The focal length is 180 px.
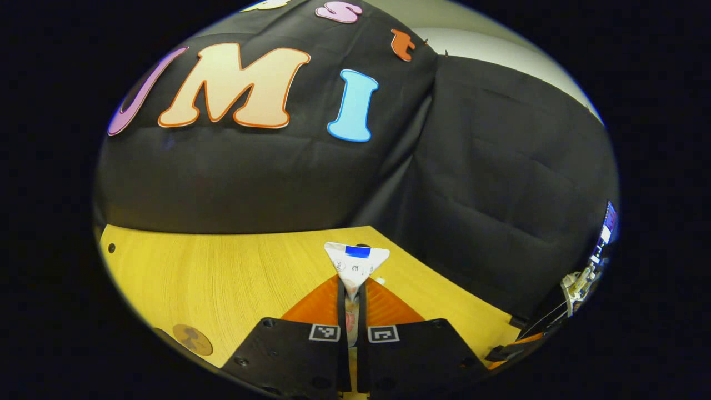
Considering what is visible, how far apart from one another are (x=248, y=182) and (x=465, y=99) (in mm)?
924

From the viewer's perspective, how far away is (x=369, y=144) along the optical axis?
1.846ft

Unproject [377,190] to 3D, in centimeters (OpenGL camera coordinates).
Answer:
(8.4, 5.2, -67.3)

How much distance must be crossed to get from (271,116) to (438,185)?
0.661 metres

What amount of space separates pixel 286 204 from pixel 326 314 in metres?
0.433

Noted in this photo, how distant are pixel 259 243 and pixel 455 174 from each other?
0.742m

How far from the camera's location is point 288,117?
374 mm

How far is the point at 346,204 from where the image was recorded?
1.977 feet

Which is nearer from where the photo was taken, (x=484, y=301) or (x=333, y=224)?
(x=484, y=301)

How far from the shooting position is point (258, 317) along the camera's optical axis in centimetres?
20.1

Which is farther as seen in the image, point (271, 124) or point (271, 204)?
point (271, 204)

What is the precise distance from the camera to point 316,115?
0.416 metres

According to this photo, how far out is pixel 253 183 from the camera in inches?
15.31

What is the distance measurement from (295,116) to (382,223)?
58.3 centimetres

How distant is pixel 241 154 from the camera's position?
34.2 cm

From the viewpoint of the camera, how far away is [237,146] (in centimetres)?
32.8

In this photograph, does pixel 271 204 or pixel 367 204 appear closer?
pixel 271 204

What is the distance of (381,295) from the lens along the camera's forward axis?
0.336 feet

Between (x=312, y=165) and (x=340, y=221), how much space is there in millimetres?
253

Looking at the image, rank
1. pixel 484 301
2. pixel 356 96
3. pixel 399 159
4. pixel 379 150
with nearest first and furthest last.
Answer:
pixel 484 301, pixel 356 96, pixel 379 150, pixel 399 159

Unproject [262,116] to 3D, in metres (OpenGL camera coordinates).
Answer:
(-0.220, 0.231, -0.332)

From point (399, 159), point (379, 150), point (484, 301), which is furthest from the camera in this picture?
point (399, 159)

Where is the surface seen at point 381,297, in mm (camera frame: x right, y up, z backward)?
(17, -70, -100)
